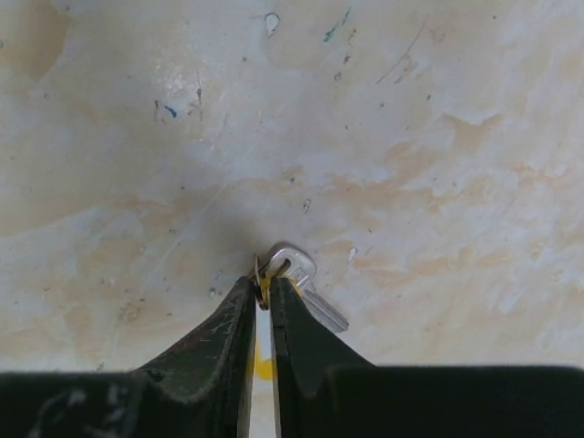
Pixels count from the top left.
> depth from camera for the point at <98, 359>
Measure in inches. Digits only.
5.7
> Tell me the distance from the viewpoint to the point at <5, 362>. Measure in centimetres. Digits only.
13.1
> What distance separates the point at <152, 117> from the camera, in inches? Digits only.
4.7
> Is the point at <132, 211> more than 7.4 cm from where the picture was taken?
yep
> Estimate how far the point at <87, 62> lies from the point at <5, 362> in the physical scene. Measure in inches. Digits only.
3.5
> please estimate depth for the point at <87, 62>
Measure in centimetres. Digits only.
10.8
